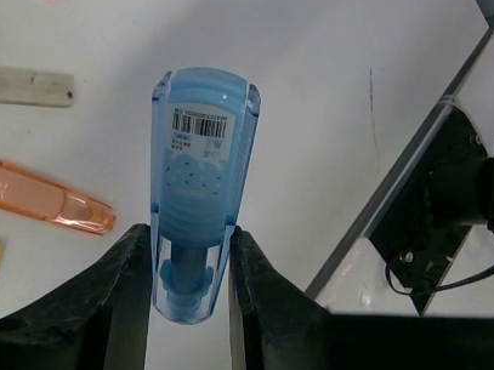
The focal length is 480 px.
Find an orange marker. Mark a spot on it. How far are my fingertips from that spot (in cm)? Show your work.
Where the fingertips would meet: pixel (190, 239), depth ≈ 14.9 cm
Orange marker: pixel (11, 188), depth ≈ 28.1 cm
Forward = object depth - fingertip depth = 28.1 - 14.9 = 13.2 cm
Right of the fingertips ≈ -11.1 cm
Down from the fingertips ≈ -1.5 cm
Total distance = √(forward² + right² + down²) = √(13.2² + (-11.1)² + (-1.5)²) = 17.3 cm
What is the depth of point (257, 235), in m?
0.382
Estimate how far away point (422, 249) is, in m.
0.467
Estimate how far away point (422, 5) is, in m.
0.514
